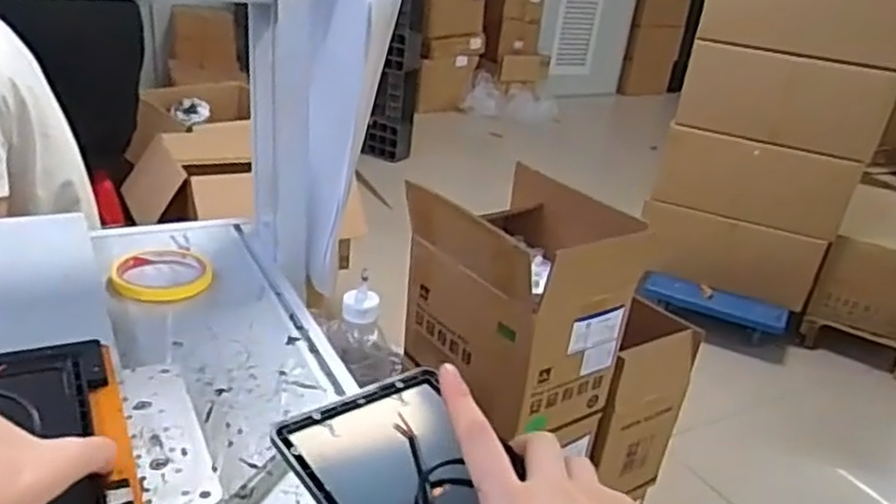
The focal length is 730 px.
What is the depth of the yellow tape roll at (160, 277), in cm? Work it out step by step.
Opposite edges: (107, 279), (213, 274)
Real size ≈ 10.1 cm
Size in pixels = √((213 - 107)² + (279 - 274)²) = 106 px
Depth = focal length · real size / size in pixels = 730 · 10.1 / 106 = 69.6 cm
